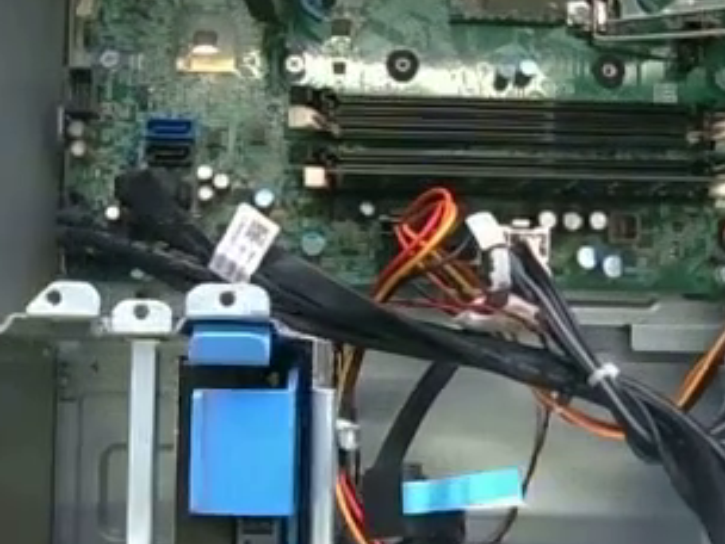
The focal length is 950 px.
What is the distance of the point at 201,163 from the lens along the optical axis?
0.340 metres

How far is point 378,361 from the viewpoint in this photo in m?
0.351

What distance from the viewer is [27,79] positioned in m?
0.299

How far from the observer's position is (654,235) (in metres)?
0.343

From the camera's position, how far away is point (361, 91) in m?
0.345

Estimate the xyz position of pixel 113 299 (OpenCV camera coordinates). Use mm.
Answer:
(-91, 10, 344)

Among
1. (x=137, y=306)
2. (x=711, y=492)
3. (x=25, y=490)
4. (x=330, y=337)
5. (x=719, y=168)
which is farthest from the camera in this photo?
(x=719, y=168)

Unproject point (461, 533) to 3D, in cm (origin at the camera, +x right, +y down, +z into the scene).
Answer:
(2.3, 6.2, 22.2)

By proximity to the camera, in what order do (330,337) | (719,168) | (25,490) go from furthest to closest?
(719,168)
(25,490)
(330,337)

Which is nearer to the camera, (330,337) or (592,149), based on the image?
(330,337)

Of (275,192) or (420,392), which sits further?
(275,192)

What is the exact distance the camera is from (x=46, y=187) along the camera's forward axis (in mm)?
321

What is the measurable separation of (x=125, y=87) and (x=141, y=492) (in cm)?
18.8

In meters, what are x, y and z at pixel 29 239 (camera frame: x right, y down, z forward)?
(-0.106, -0.010, 0.301)

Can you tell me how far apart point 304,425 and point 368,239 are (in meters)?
0.141

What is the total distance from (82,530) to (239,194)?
5.36 inches

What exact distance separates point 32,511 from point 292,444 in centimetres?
15.9

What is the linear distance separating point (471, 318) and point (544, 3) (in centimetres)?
13.2

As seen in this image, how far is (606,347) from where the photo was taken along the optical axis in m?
0.351

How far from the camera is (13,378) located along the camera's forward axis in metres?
0.300

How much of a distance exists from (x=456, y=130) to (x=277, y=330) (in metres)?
0.160

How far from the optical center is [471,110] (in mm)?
339

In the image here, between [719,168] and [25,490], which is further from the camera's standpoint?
[719,168]
